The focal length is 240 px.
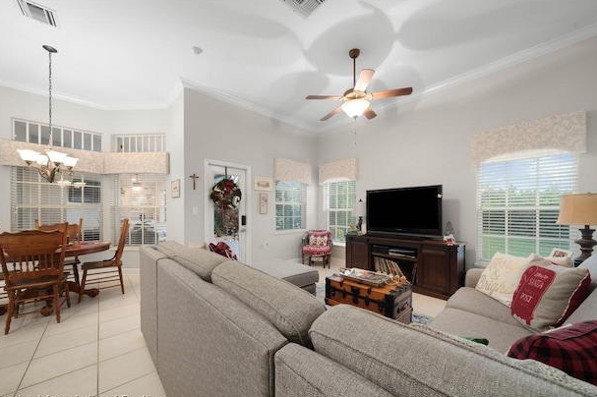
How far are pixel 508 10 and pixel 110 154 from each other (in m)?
5.89

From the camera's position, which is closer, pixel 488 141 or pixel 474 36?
pixel 474 36

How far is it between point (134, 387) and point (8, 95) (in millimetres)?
4784

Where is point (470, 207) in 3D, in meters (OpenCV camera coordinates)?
(2.52, 0.14, 3.51)

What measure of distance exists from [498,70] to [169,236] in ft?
18.6

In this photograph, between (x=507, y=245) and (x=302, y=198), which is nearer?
(x=507, y=245)

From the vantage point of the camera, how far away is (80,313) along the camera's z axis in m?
2.74

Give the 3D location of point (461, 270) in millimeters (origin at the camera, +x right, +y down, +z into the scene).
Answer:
(2250, 998, 3294)

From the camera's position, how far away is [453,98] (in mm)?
3694

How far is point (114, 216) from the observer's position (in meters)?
4.49

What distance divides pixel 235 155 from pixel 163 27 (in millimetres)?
2069

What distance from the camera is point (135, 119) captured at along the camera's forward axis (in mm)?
4629

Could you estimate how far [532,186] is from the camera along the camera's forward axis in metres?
3.03

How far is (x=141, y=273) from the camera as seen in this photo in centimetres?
215

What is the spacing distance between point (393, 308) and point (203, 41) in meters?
3.56

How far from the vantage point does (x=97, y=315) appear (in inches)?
106

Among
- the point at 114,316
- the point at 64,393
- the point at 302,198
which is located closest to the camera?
the point at 64,393

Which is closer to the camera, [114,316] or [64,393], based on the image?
[64,393]

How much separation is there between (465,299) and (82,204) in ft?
18.7

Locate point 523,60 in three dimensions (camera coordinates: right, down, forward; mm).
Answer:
(2862, -1752, 3075)

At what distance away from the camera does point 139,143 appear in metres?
4.68

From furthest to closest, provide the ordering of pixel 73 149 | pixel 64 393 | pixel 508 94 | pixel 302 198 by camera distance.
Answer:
pixel 302 198 → pixel 73 149 → pixel 508 94 → pixel 64 393

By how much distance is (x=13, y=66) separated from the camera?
3405 mm
